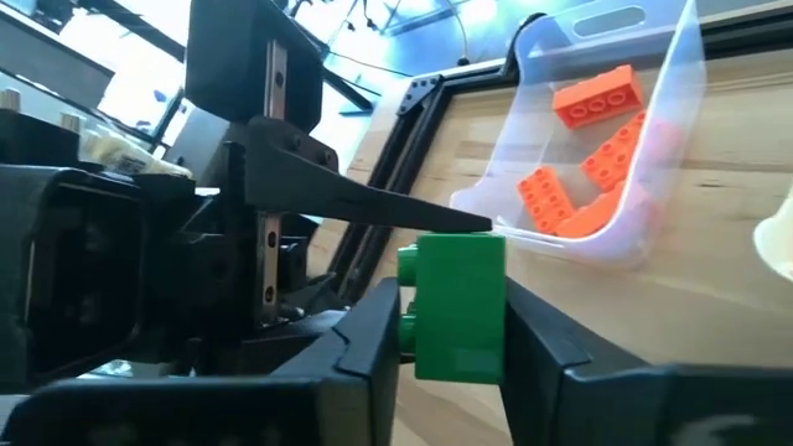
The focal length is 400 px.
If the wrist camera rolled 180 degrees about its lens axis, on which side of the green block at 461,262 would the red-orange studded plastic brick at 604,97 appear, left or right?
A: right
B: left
B

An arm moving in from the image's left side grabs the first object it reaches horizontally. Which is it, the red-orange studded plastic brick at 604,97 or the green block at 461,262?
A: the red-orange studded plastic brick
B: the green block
B

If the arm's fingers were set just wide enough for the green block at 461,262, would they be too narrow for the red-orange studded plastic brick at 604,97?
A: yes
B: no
A

